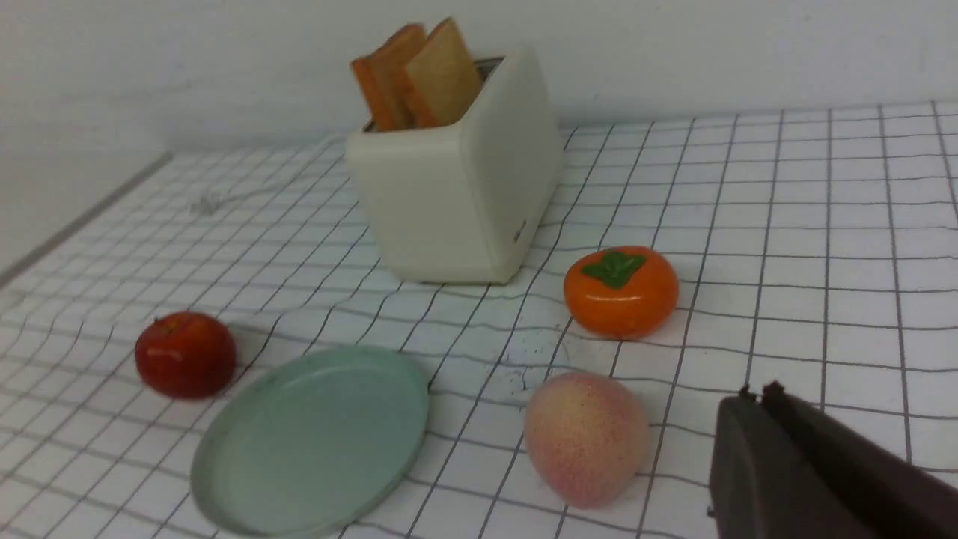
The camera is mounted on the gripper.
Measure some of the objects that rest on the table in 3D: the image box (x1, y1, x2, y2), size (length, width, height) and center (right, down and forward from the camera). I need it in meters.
1. pink peach: [524, 372, 650, 508]; [0.072, 0.053, 0.072]; [0.068, 0.110, 0.411] m

